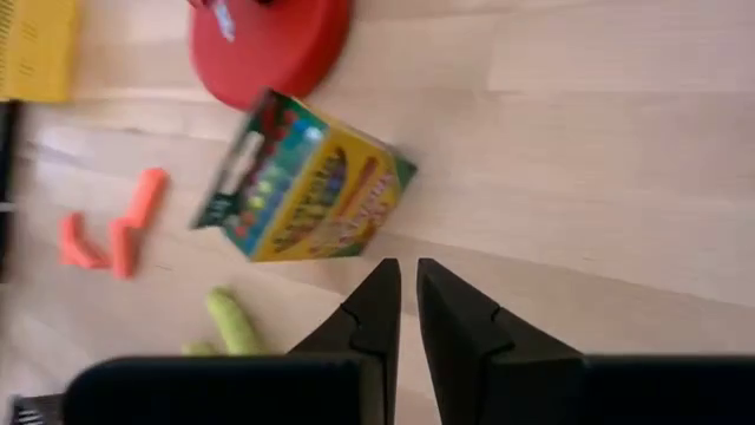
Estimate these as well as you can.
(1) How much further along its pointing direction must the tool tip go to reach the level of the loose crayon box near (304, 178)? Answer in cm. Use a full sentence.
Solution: Depth-wise, along the approach, the loose crayon box near (304, 178) lies in front of the fingers by 6.3 cm.
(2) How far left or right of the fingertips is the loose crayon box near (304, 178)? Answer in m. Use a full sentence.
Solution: In the left-right direction, the loose crayon box near (304, 178) is displaced from the claw by 0.041 m left.
